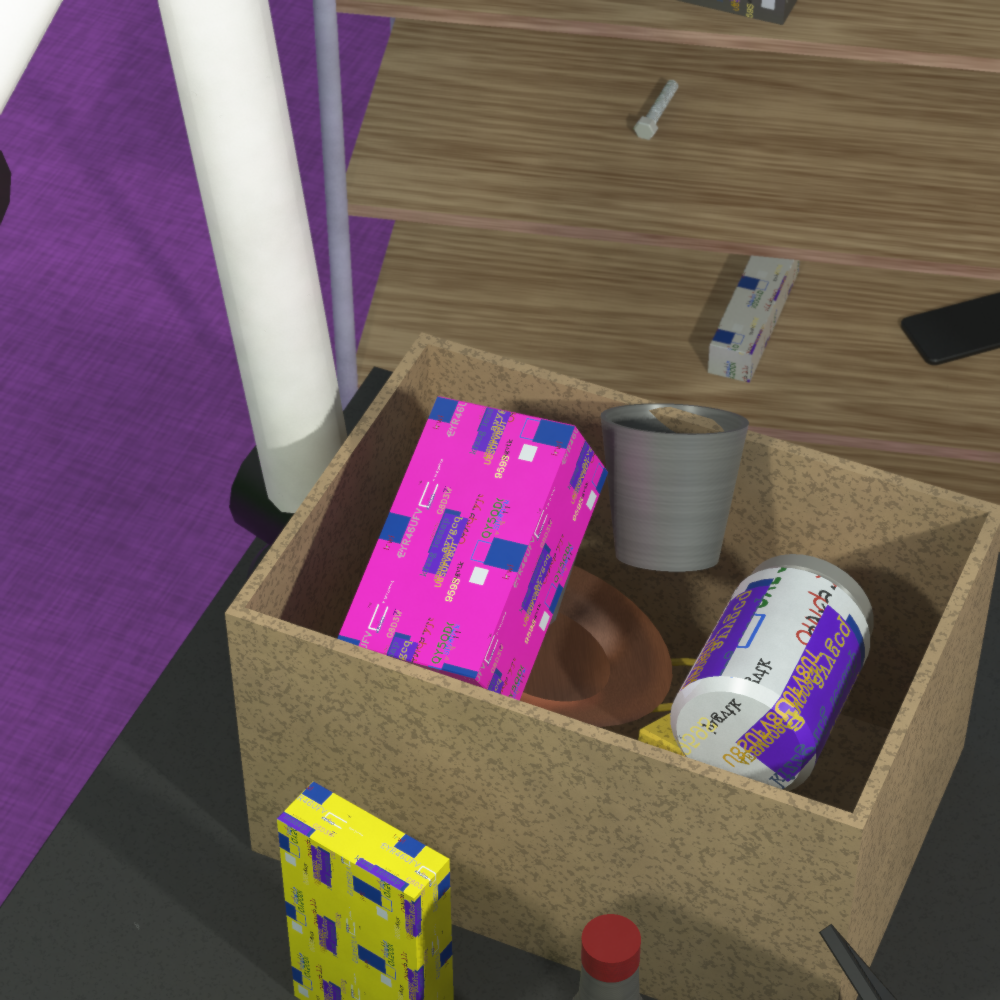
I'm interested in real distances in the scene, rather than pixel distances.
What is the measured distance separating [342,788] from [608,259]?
1306 millimetres

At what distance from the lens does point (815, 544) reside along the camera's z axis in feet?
5.545

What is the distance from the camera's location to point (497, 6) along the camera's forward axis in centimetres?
238.1

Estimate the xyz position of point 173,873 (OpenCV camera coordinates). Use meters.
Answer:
(-0.202, 0.231, 1.702)

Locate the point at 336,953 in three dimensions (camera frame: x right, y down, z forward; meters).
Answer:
(-0.093, 0.259, 1.571)

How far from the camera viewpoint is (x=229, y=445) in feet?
9.850

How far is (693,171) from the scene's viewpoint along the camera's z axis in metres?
2.584

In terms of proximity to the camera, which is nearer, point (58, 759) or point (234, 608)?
point (234, 608)

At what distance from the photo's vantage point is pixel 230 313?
1623 millimetres

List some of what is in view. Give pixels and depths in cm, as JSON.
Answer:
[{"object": "cup", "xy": [670, 485], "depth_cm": 160.5}, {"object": "jar", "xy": [775, 671], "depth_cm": 153.0}]

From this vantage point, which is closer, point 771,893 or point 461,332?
point 771,893

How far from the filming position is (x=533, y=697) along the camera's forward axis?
5.318 ft

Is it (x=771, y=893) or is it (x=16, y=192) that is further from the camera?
(x=16, y=192)

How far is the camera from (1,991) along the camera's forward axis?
5.386ft

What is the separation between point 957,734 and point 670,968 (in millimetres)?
251

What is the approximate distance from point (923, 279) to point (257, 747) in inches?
54.01

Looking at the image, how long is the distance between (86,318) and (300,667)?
5.432 ft

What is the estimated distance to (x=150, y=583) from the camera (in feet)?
9.377
